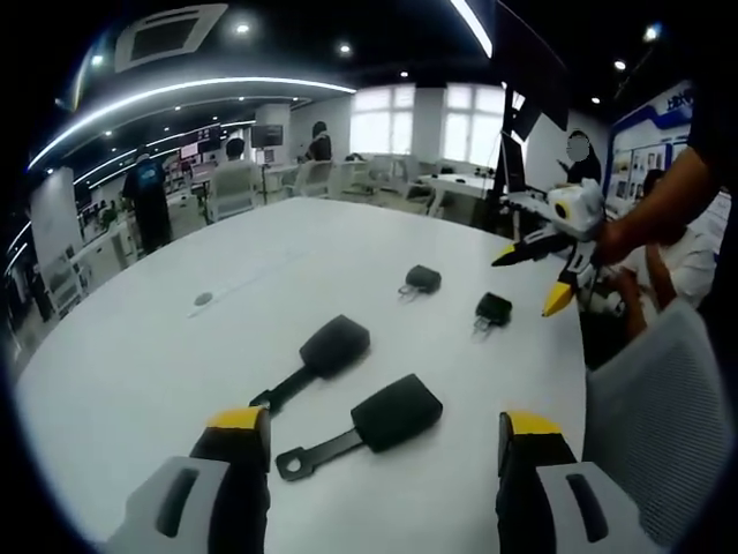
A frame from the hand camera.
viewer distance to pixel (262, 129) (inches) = 101
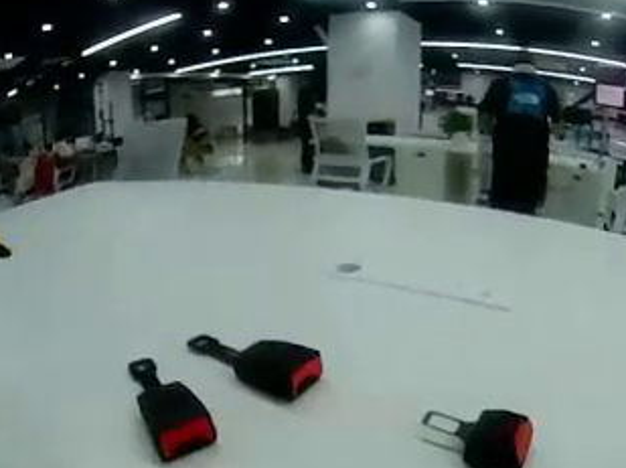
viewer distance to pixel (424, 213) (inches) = 39
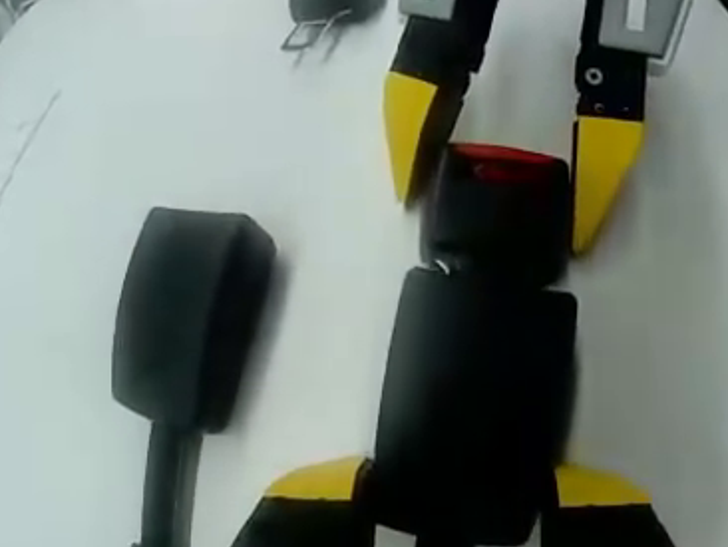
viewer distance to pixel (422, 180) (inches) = 6
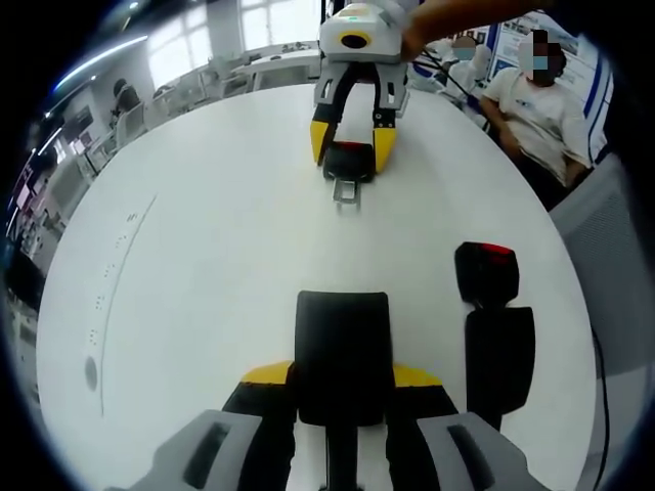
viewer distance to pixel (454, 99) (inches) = 41
